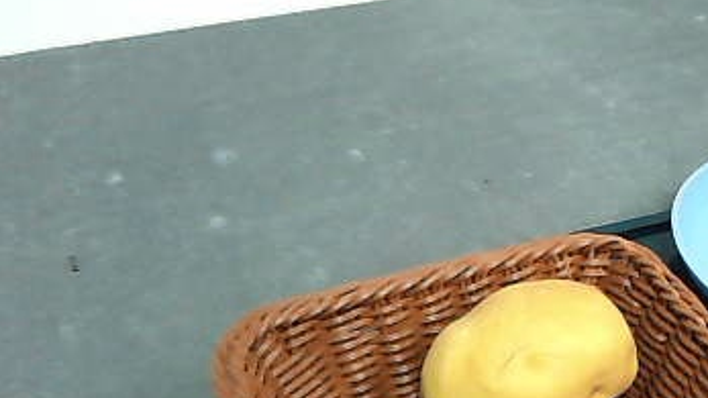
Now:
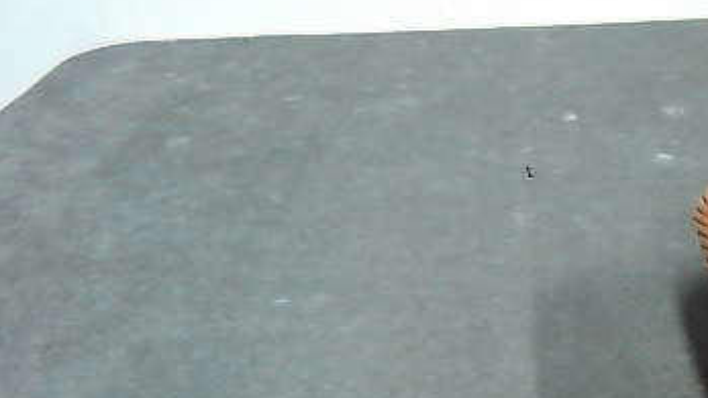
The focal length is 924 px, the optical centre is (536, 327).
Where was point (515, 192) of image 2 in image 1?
[61, 296]
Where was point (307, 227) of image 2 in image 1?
out of view
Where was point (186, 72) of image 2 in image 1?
out of view
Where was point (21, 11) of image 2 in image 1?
out of view
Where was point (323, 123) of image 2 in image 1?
out of view
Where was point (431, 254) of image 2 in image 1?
out of view
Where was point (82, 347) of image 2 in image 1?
out of view
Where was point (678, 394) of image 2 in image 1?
out of view
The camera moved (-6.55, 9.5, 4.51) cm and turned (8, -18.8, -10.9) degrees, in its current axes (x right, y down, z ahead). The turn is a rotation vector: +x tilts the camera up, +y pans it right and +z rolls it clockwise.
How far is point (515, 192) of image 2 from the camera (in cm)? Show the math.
Same point in image 1: (61, 296)
Lens distortion: small
Corrected for the turn = (61, 296) rotated by (-8, 18.8, 10.9) degrees = (399, 369)
Shift in y = 369 − 192 = 177 px
Pixels from centre = 369 − 327 = 42 px
Depth = (focal length × move down − pixels from centre × move ahead) ÷ shift = (924 × 9.5 − 42 × 4.51) ÷ 177 = (8778 − 189.42) ÷ 177 = 8588.58 ÷ 177 = 48.5 cm
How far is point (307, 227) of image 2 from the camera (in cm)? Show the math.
Same point in image 1: out of view, so can't triangulate
Depth by eye ≈ 45.7 cm
